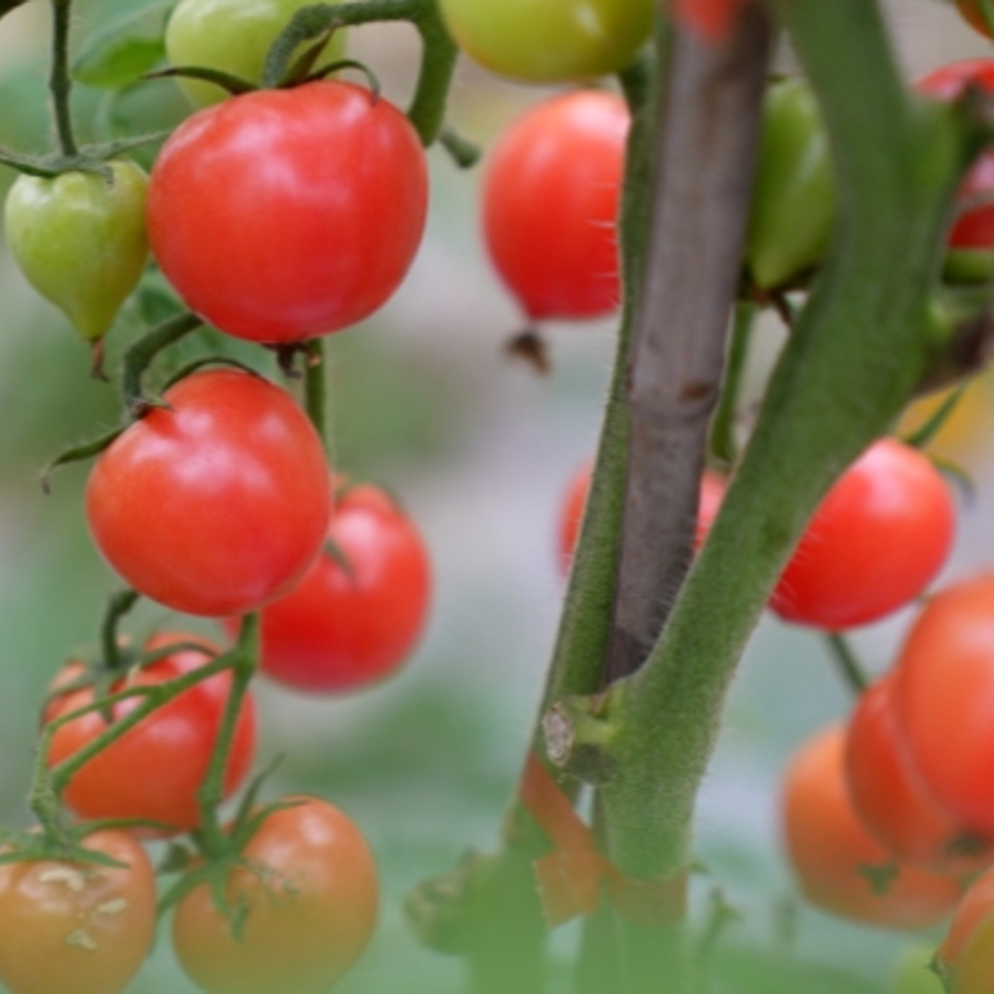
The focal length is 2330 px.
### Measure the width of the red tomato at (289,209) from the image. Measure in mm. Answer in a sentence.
In reality, the red tomato at (289,209) is 33 mm wide.

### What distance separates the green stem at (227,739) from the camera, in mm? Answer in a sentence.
From the lens, the green stem at (227,739) is about 320 mm away.

